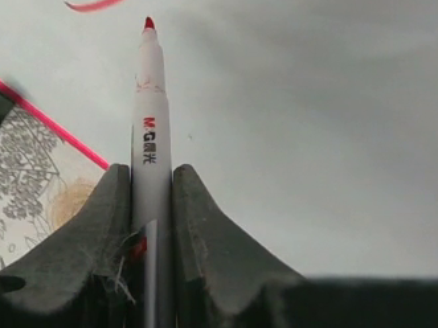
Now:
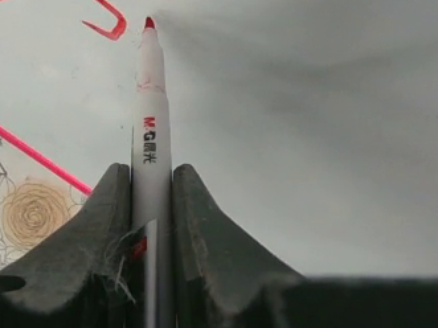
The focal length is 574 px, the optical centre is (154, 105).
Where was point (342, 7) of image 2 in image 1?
[429, 42]
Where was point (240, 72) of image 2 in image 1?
[318, 94]
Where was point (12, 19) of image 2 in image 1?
[95, 30]
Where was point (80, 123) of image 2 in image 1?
hidden
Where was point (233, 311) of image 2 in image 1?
on the gripper
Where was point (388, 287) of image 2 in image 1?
on the gripper
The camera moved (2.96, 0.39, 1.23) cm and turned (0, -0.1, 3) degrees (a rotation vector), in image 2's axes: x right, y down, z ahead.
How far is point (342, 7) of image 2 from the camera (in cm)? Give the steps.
In image 1: (429, 42)
Lens distortion: small
Without the rotation = (429, 42) rotated by (0, 0.1, -3) degrees = (427, 28)
Disparity in x = 427 − 342 = 85 px
Pixels from centre = 427 − 154 = 273 px
Depth = (focal length × move right − pixels from centre × move ahead) / disparity = (574 × 2.96 − 273 × 1.23) / 85 = (1699.04 − 335.79) / 85 = 1363.25 / 85 = 16.0 cm
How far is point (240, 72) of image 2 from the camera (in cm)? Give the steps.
In image 1: (318, 94)
Lens distortion: small
Without the rotation = (318, 94) rotated by (0, 0.1, -3) degrees = (318, 85)
Disparity in x = 318 − 240 = 78 px
Pixels from centre = 318 − 154 = 164 px
Depth = (focal length × move right − pixels from centre × move ahead) / disparity = (574 × 2.96 − 164 × 1.23) / 78 = (1699.04 − 201.72) / 78 = 1497.32 / 78 = 19.2 cm
